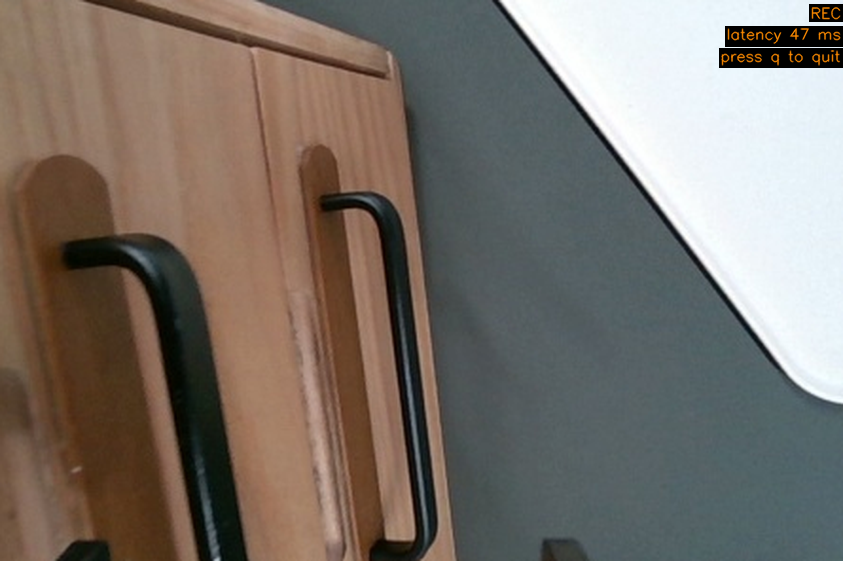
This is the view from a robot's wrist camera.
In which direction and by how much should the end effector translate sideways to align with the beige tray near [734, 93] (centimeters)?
About 18.9 centimeters right, I think.
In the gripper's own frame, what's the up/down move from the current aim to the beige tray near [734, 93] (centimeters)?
Jog 12.8 centimeters up.
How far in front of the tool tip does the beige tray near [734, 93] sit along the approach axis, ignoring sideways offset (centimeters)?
That'd be 21.9 centimeters.
